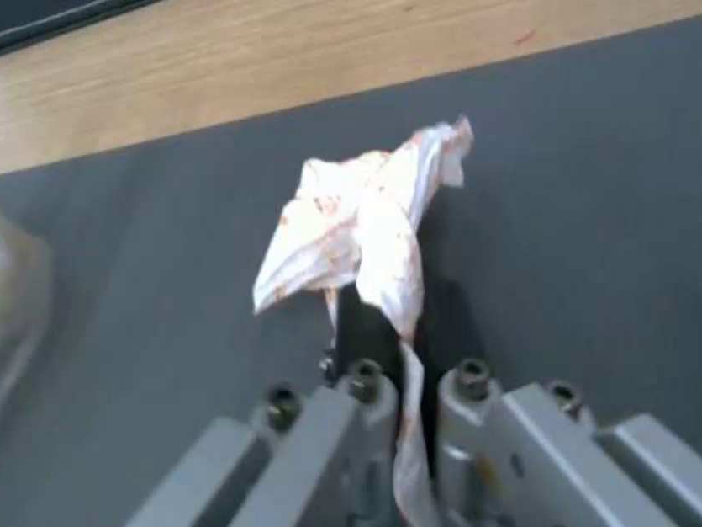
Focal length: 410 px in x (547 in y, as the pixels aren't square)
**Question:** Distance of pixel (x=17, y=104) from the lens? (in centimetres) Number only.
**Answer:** 23.4

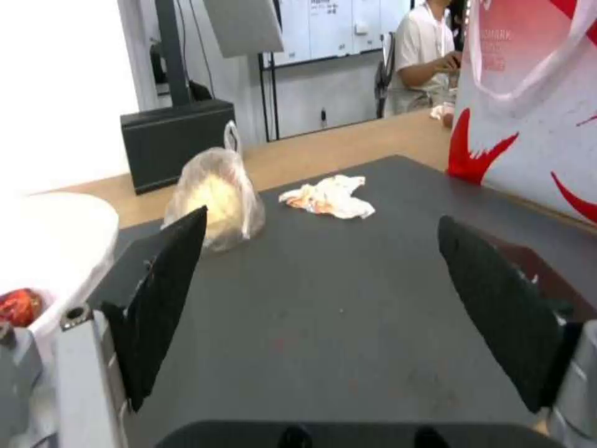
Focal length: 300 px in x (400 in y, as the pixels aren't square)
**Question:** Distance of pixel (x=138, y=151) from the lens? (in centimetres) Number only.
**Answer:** 49.8

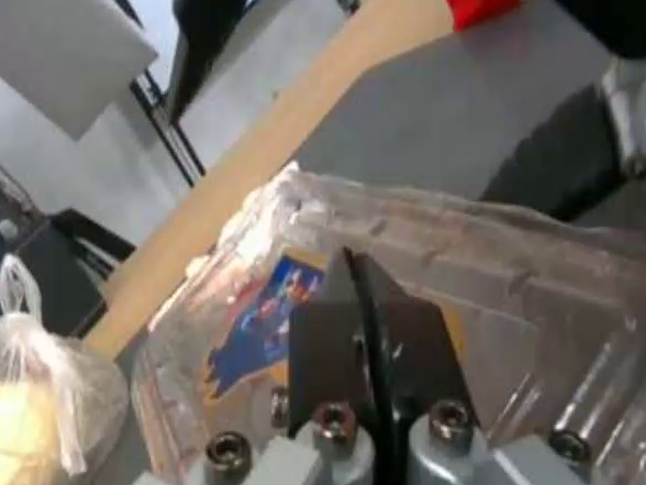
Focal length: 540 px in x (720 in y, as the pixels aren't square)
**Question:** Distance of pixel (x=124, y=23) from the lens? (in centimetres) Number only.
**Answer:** 150.4

